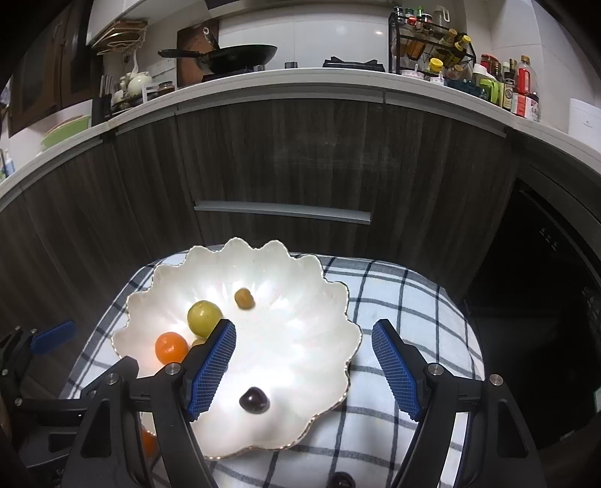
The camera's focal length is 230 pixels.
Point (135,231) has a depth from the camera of 847 mm.
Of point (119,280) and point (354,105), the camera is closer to point (354,105).
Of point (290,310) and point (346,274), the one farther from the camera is point (346,274).
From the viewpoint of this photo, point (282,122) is 511 mm away.
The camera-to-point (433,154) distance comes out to 474 mm.
